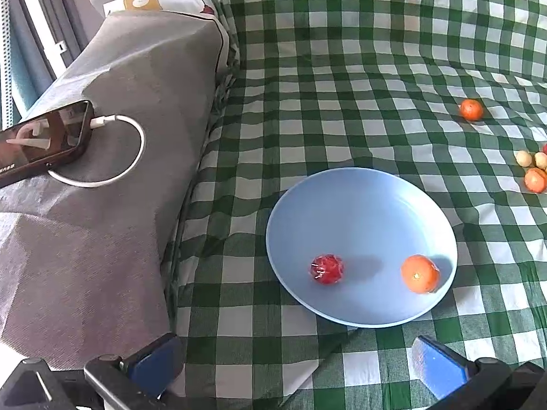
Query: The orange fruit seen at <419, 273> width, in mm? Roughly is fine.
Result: 34
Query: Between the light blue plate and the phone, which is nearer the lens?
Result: phone
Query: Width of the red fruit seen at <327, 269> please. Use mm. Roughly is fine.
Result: 32
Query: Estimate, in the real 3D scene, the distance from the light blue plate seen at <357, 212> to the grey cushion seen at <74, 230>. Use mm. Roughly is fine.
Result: 280
